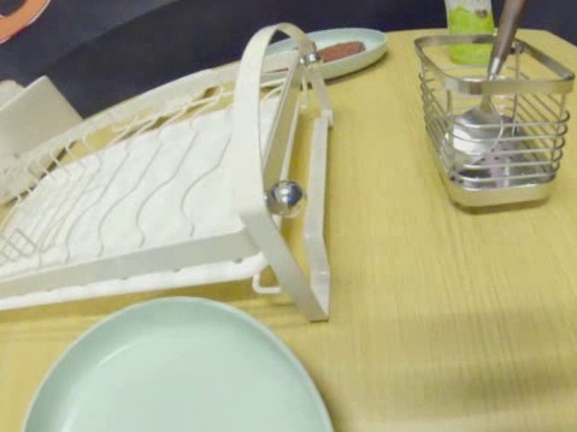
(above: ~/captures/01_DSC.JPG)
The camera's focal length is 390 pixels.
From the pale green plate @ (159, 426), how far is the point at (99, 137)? 582 millimetres.
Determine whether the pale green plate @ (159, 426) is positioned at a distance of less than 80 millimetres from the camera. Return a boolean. False
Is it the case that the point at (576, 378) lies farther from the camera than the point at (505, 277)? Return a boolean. False
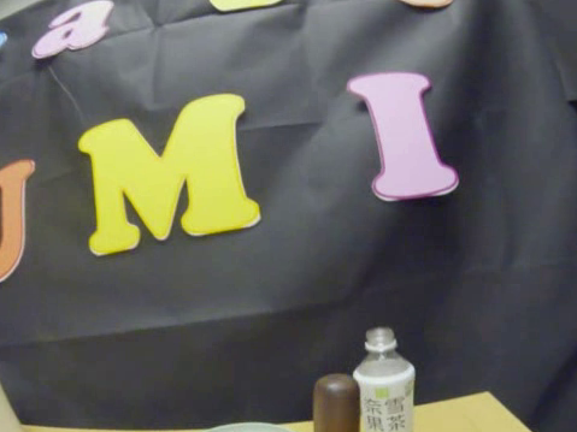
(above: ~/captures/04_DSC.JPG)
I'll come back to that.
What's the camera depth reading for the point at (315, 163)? 699 millimetres.
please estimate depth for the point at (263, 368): 639 millimetres.
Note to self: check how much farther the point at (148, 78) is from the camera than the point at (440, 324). 109 millimetres.
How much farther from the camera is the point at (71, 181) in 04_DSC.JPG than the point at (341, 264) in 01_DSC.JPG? 488 millimetres.
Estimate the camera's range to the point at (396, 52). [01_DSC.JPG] 515 millimetres.
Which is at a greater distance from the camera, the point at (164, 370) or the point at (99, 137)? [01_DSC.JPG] The point at (99, 137).
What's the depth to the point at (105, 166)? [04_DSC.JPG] 718 millimetres.
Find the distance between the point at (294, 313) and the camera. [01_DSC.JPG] 208 millimetres.
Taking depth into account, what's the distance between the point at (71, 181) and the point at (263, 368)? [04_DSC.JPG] 581 millimetres.
